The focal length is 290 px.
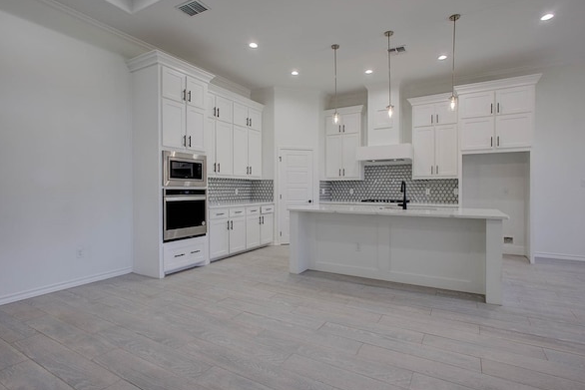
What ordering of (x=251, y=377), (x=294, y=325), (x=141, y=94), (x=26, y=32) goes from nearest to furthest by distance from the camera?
(x=251, y=377) < (x=294, y=325) < (x=26, y=32) < (x=141, y=94)

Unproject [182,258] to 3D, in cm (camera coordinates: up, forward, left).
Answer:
(-89, 404, 152)

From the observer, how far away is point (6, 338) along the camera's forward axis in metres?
2.31

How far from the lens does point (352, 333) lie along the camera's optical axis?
230cm

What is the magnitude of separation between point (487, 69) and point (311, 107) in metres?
3.24

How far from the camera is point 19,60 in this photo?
3040mm

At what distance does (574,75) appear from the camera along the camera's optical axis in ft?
14.9

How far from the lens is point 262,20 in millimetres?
3623

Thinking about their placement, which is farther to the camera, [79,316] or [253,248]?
[253,248]

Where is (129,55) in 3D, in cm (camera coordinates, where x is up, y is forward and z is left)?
(193, 401, 225)

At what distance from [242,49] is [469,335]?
4525 millimetres

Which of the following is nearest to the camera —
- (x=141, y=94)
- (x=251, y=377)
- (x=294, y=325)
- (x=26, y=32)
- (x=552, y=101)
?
(x=251, y=377)

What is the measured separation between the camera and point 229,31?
388 centimetres

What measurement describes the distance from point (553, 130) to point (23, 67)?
7359 mm

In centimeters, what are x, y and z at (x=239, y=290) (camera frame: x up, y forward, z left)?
(-109, 331, 60)

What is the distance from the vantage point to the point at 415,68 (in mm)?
4939

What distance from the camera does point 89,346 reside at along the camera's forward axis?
86.1 inches

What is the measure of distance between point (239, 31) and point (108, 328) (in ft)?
12.2

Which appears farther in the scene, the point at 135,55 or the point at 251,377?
the point at 135,55

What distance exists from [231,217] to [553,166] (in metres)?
5.48

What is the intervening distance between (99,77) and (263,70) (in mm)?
2534

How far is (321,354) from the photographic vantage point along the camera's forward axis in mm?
2025

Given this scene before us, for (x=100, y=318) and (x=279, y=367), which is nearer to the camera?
(x=279, y=367)
